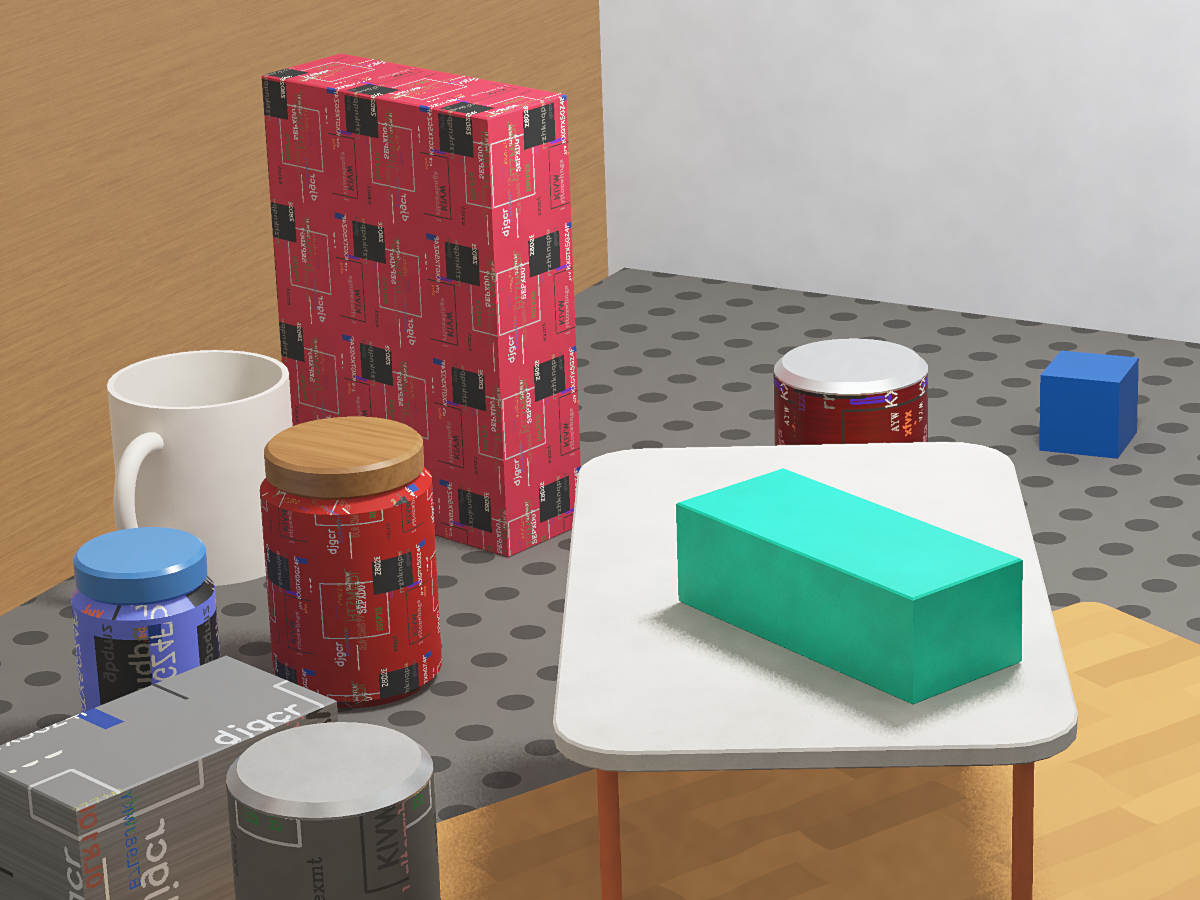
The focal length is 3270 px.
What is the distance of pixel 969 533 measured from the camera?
1286 mm

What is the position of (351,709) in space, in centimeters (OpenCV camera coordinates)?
(-11.2, 11.7, 147.7)

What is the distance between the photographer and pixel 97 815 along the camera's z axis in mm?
1241

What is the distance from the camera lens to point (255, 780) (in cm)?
115.7

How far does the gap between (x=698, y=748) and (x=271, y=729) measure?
0.812 feet

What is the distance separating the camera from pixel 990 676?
115.8 centimetres

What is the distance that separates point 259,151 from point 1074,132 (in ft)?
11.055

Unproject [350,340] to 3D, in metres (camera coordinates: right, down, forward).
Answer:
(-0.128, -0.056, 1.674)

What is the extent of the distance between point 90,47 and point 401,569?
458.8 cm

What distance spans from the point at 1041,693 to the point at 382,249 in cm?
59.1

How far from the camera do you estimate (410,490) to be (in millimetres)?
1456

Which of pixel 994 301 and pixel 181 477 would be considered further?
pixel 994 301

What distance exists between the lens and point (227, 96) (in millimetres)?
5521

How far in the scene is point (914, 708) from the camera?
1.135 meters

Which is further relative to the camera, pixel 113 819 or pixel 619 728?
pixel 113 819

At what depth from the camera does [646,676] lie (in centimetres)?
116.8

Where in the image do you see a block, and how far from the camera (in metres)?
(851,584), 1.147 metres

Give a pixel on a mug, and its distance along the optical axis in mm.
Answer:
(199,450), 1595 mm
